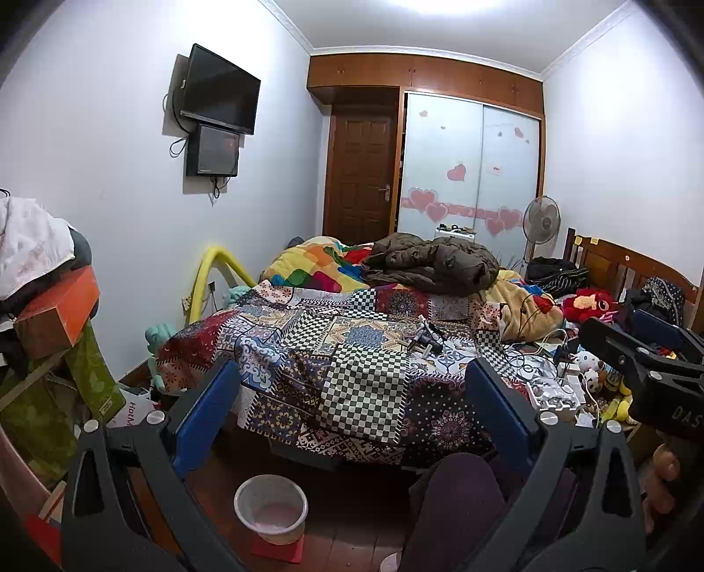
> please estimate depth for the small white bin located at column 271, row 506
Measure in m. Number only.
0.58
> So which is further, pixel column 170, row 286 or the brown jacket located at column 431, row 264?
pixel column 170, row 286
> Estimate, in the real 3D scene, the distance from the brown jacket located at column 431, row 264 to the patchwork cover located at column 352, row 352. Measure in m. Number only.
0.51
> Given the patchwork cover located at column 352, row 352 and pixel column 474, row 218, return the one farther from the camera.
pixel column 474, row 218
